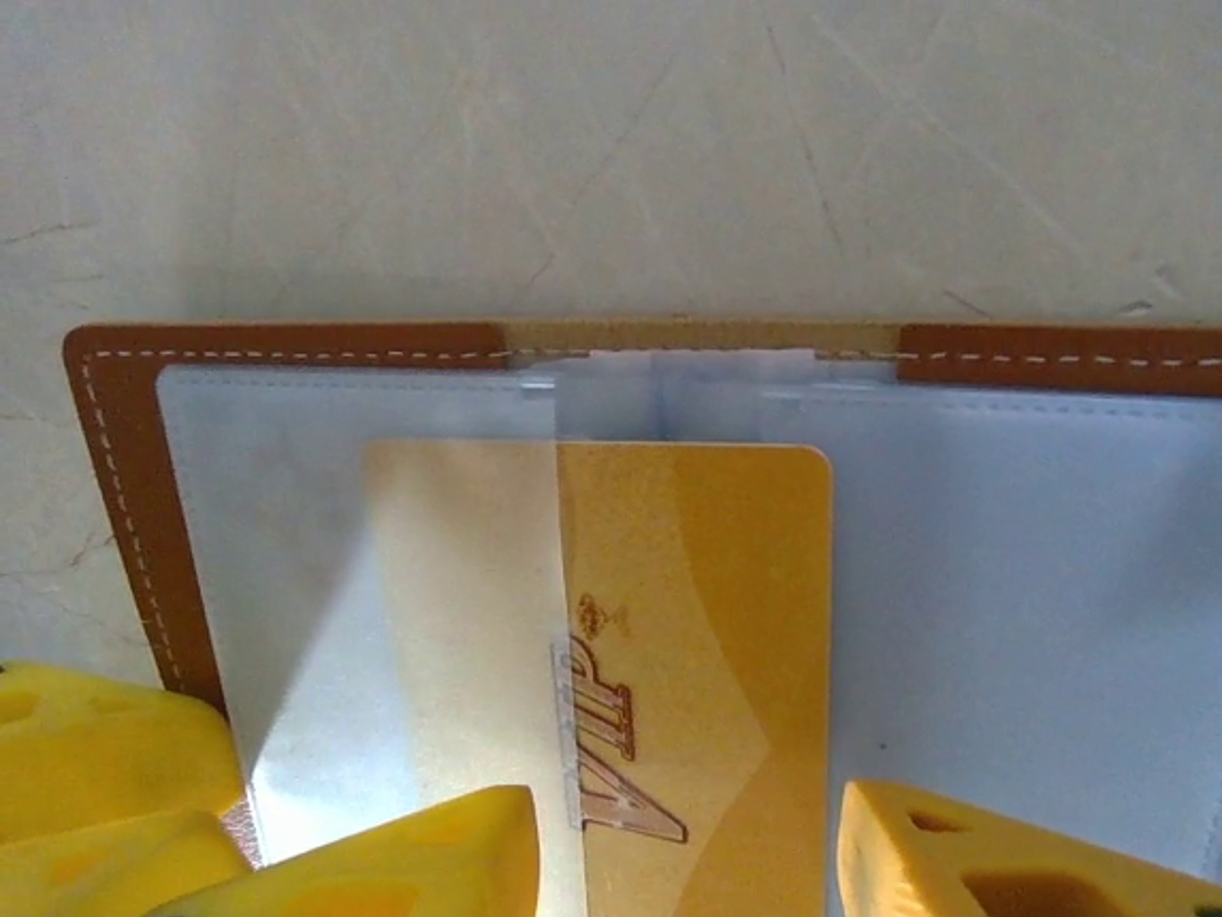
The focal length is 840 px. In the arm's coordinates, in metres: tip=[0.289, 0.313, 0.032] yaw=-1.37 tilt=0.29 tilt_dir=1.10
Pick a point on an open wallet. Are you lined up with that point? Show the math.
Open wallet: pixel (1067, 355)
Where the gripper would land: (703, 781)
Gap right in the image ≈ 0.037 m
Gap up in the image ≈ 0.052 m
Image right, in the arm's axes = (cos(yaw), sin(yaw)) = (cos(-1.37), sin(-1.37)) = (0.199, -0.980)
Image up, in the arm's axes = (-sin(yaw), cos(yaw)) = (0.980, 0.199)
Move = gap right × image right + gap up × image up = 0.037 × (0.199, -0.980) + 0.052 × (0.980, 0.199) = (0.058, -0.026) m
Goal = tip + move = (0.289, 0.313) + (0.058, -0.026) = (0.347, 0.287) m
Distance to move = √(0.058² + (-0.026)²) = 0.064 m
Lined up (within 0.02 m)? 0.064 ≥ 0.02, so no
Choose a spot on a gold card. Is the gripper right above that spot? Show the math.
Gold card: pixel (696, 619)
Where the gripper would land: (703, 781)
Gap right in the image ≈ -0.001 m
Gap up in the image ≈ 0.022 m
Image right, in the arm's axes = (cos(yaw), sin(yaw)) = (cos(-1.37), sin(-1.37)) = (0.199, -0.980)
Image up, in the arm's axes = (-sin(yaw), cos(yaw)) = (0.980, 0.199)
Move = gap right × image right + gap up × image up = -0.001 × (0.199, -0.980) + 0.022 × (0.980, 0.199) = (0.021, 0.005) m
Goal = tip + move = (0.289, 0.313) + (0.021, 0.005) = (0.310, 0.318) m
Distance to move = √(0.021² + 0.005²) = 0.022 m
Lined up (within 0.02 m)? 0.022 ≥ 0.02, so no
